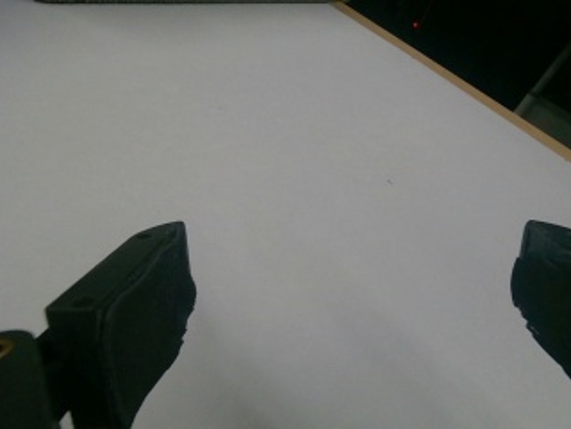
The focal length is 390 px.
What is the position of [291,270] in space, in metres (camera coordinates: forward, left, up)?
(0.183, -0.003, -0.026)

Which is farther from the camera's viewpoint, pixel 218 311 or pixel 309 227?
pixel 309 227

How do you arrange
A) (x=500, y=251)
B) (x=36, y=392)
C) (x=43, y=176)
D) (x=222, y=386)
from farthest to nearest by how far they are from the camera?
(x=500, y=251)
(x=43, y=176)
(x=222, y=386)
(x=36, y=392)

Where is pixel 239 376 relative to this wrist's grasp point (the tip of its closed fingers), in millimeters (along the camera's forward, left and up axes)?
(32, 35, -53)

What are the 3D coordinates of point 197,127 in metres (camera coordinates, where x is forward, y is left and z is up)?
(0.238, 0.052, 0.052)

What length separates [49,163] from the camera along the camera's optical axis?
189 mm

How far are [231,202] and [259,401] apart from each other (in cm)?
9.8

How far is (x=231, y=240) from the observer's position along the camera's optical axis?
0.186 meters

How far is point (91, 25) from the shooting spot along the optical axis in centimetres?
28.8

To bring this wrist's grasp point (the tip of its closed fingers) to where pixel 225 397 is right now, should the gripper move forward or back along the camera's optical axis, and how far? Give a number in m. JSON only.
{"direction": "forward", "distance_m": 0.026}

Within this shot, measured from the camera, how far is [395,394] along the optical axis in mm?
153

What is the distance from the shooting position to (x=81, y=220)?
172mm

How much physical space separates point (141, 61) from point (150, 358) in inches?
9.80

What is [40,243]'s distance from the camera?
0.160 m

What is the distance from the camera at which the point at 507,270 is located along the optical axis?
223 millimetres

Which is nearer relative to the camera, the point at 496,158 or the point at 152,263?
the point at 152,263

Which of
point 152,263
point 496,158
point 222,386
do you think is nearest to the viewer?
point 152,263

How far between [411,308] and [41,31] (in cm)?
28.6

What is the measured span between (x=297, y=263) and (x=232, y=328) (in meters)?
0.046

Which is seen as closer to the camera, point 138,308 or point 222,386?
point 138,308

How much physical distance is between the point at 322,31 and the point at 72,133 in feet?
0.982

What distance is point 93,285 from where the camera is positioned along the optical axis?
0.068 meters

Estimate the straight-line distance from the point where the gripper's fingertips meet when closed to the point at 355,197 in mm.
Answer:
126

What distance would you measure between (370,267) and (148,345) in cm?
14.2

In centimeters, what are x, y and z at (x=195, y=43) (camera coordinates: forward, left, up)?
(31.2, 7.0, 13.5)

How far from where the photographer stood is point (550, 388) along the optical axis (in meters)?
0.172

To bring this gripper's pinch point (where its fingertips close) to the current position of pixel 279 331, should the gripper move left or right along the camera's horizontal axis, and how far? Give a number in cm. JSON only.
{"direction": "left", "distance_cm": 2.1}
